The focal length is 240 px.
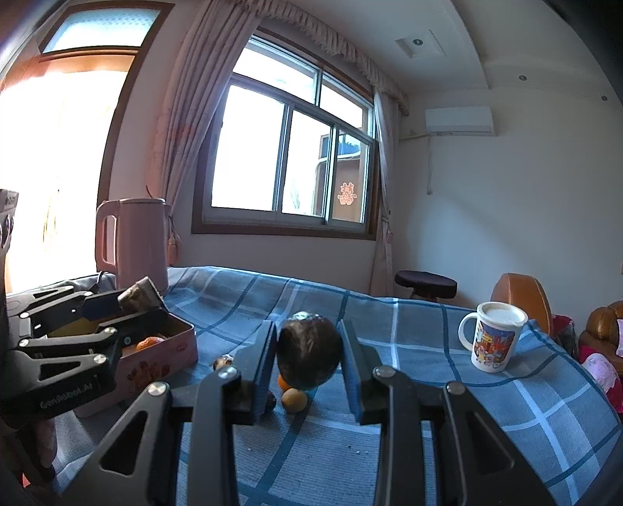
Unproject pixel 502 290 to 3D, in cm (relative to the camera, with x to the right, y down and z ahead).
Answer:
(122.4, 15.1, 109.3)

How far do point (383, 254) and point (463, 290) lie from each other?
96.3cm

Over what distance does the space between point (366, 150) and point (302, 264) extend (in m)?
1.446

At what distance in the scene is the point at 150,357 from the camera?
21.0 cm

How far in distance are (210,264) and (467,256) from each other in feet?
7.561

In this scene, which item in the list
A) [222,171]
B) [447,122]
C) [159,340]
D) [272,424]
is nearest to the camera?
[272,424]

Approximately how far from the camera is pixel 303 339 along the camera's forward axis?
0.100m

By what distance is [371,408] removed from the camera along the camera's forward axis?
63mm

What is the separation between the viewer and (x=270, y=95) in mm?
1369

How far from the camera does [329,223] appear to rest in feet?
6.736

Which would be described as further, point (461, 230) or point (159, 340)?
point (461, 230)

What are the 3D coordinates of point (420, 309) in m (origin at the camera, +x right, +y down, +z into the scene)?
(0.225, 0.083, 0.417)

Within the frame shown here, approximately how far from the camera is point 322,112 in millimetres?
1673

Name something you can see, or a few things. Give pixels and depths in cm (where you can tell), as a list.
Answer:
- orange tangerine (150, 343)
- pink tin (156, 362): 21.7 cm
- blue plaid cloth (409, 343): 37.5 cm
- dark round fruit (310, 352): 9.7 cm

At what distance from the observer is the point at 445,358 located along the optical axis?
328mm

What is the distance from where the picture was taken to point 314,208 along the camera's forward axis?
1.966 metres

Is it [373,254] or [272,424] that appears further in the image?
[373,254]

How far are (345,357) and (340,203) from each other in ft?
7.261
